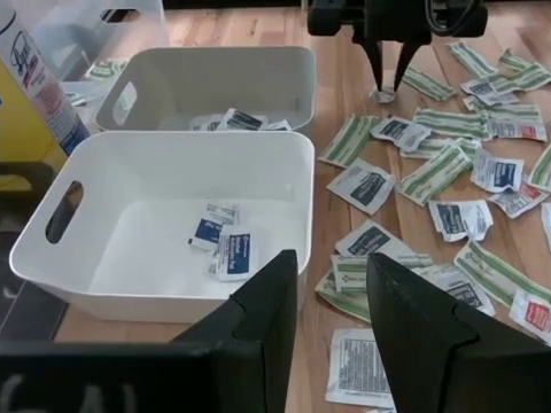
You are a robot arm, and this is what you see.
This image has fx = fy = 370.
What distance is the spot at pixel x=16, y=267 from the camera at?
Depth: 24.8 centimeters.

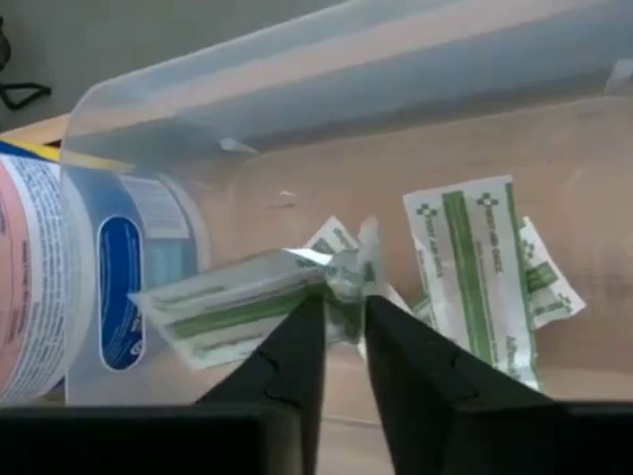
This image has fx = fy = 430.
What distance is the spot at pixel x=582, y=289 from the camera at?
Depth: 14.6 centimeters.

